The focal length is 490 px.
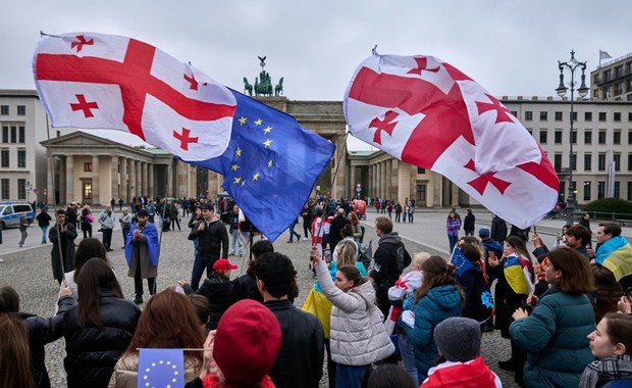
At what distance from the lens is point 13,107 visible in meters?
67.2

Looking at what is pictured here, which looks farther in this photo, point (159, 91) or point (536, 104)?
point (536, 104)

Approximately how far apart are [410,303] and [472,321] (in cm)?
200

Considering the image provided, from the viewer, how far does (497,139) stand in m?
5.02

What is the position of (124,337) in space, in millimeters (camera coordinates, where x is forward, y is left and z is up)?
(3189, 1233, -924)

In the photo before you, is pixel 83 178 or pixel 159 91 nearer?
pixel 159 91

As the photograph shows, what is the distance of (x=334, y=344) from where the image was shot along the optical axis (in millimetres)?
4301

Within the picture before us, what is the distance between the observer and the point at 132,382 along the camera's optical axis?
2512mm

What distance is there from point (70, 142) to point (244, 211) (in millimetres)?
70301

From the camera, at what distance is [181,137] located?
5.17 m

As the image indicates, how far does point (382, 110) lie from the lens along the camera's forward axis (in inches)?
221

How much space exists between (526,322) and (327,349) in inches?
92.2

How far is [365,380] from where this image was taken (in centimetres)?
433

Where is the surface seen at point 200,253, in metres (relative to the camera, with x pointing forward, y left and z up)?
(9.13, 2.14, -1.10)

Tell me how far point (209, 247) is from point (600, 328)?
7.26 m

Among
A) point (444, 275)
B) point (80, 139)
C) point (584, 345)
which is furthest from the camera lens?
point (80, 139)

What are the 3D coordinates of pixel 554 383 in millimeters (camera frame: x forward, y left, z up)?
(3570, -1719, -1366)

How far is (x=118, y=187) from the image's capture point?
6962 centimetres

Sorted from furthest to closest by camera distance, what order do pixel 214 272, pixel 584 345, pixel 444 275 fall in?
pixel 214 272, pixel 444 275, pixel 584 345

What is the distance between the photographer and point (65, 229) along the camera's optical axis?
1084 cm

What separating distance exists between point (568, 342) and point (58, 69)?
16.9 ft

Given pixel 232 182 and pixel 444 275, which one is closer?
pixel 444 275

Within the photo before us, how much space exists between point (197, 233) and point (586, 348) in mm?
7169
